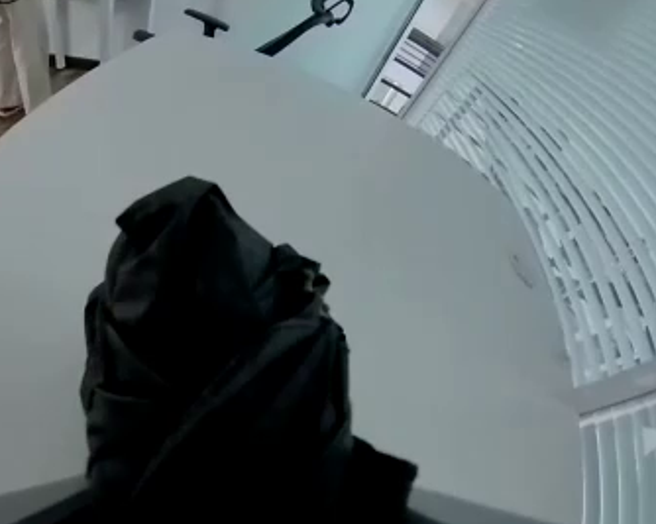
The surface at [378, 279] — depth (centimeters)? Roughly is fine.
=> From the lens, the surface at [378, 279] is about 19 cm away.
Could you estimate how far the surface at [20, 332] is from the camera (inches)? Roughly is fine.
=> The surface at [20, 332] sits 3 in from the camera.
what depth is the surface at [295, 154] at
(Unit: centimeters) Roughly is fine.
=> From the lens, the surface at [295, 154] is about 24 cm away.
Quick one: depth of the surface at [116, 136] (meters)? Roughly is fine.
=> The depth of the surface at [116, 136] is 0.17 m.
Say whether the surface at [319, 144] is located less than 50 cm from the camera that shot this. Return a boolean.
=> True
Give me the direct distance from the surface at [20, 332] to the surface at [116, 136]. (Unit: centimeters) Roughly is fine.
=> The 3D distance between the surface at [20, 332] and the surface at [116, 136] comes to 15 cm.
